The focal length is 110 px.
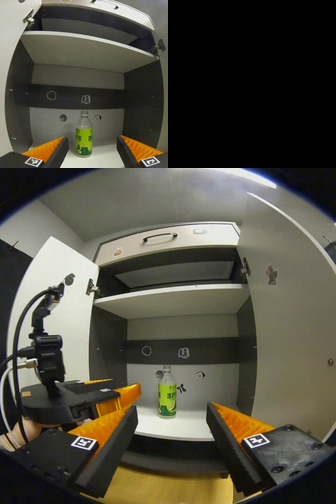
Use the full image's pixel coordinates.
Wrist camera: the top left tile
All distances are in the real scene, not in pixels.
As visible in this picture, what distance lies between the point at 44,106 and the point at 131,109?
42.4 cm

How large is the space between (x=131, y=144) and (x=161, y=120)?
283mm

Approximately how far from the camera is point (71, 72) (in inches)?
19.60

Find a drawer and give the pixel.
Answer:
(96, 4)

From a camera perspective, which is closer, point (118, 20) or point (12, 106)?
point (12, 106)

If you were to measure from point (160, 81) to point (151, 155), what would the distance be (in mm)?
338

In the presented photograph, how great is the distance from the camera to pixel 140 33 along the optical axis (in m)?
0.379

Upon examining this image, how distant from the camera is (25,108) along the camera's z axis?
0.360 m

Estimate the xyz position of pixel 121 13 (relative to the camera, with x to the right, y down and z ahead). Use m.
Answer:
(0.141, -0.325, 0.303)

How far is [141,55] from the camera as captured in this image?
324mm

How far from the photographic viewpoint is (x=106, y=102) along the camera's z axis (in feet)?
1.667

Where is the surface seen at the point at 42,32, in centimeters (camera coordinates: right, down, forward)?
(-11.8, -16.2, 24.1)

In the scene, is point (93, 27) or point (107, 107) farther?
point (107, 107)

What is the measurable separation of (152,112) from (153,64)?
226 millimetres

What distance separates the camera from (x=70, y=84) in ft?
1.592

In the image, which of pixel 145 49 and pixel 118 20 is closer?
pixel 118 20

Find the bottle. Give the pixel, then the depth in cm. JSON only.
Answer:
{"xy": [84, 134], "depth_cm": 31.8}

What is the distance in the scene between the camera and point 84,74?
20.05 inches

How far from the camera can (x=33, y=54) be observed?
1.188 feet
